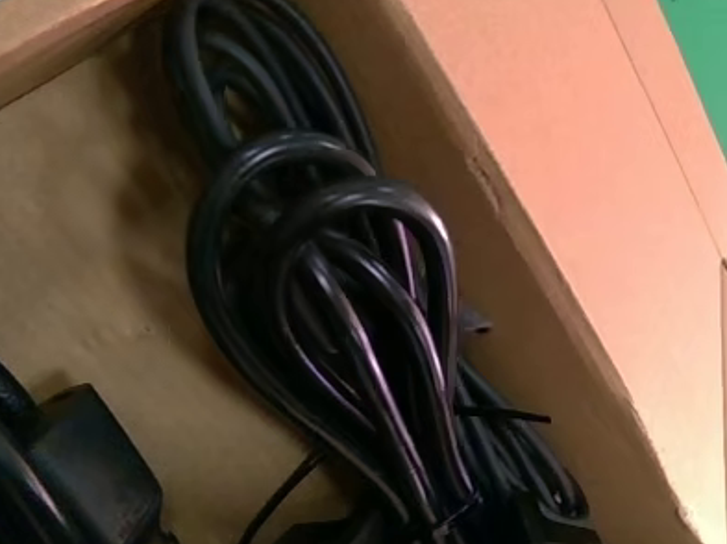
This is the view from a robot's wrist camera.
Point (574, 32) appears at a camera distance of 0.255 m.
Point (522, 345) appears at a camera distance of 0.194 m.
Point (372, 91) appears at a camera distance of 0.166 m.
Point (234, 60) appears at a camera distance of 0.153 m.
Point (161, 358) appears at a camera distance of 0.173 m.
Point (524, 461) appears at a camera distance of 0.189 m.
